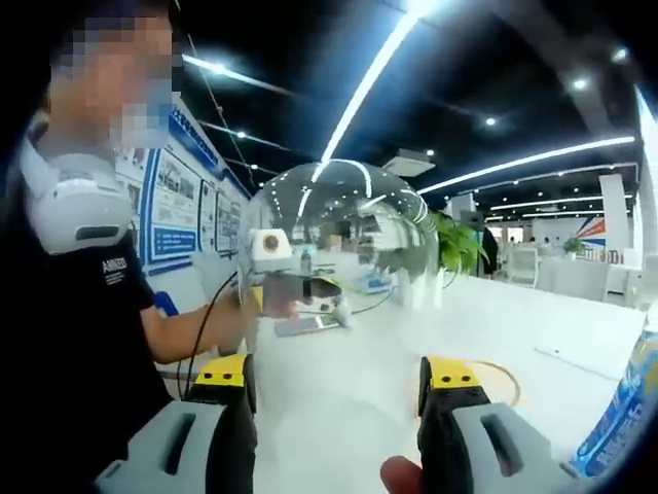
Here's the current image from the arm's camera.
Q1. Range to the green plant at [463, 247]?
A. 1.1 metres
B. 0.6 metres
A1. B. 0.6 metres

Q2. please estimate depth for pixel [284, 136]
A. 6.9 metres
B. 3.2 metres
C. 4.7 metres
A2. B. 3.2 metres

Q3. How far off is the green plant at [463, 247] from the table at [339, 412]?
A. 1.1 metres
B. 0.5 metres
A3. B. 0.5 metres

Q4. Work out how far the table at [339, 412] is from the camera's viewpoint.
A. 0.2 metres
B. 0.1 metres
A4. A. 0.2 metres

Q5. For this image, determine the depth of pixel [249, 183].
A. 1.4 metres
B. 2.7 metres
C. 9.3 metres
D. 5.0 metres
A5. D. 5.0 metres

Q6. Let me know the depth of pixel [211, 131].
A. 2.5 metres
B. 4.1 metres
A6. A. 2.5 metres

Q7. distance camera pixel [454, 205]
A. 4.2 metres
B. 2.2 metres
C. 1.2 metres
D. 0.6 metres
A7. A. 4.2 metres

